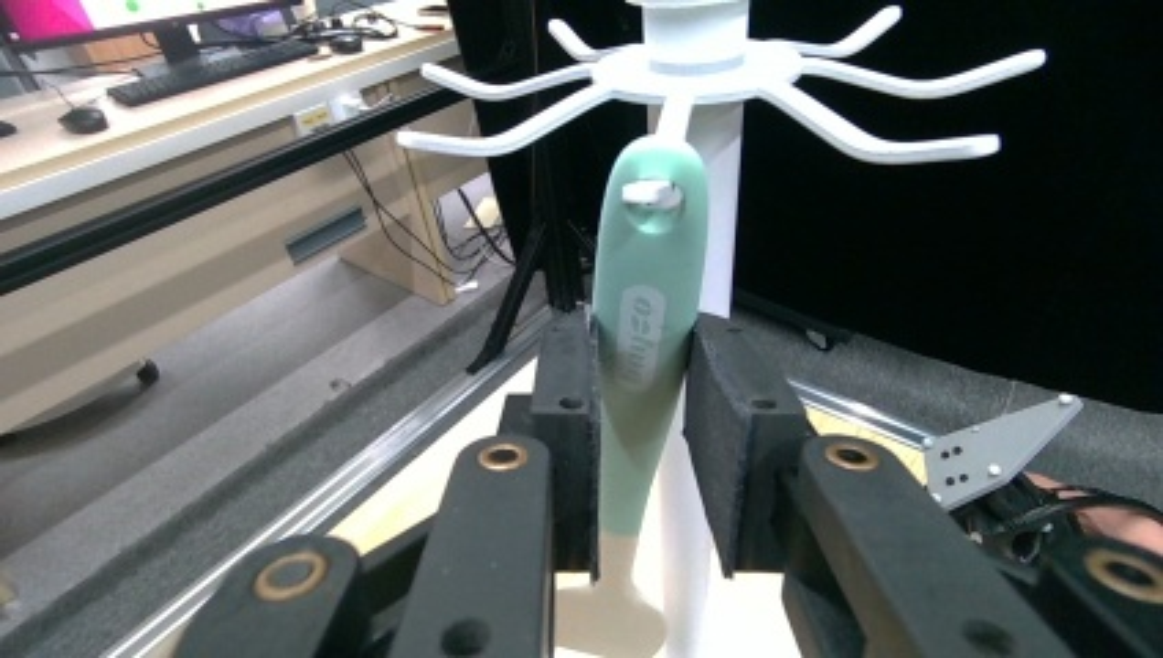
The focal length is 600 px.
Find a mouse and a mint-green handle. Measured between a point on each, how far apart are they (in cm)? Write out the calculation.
Mouse: pixel (83, 119), depth ≈ 109.7 cm
Mint-green handle: pixel (651, 239), depth ≈ 9.1 cm
Difference in the image plane ≈ 100.9 cm
Depth difference = 109.7 − 9.1 = 100.6 cm
Distance = √(difference in the image plane² + depth difference²) = √(100.9² + 100.6²) = 142.5 cm
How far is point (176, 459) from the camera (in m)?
1.41
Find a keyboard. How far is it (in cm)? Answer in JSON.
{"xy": [182, 78], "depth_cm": 128.4}
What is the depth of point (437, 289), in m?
1.78
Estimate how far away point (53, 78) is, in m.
1.35
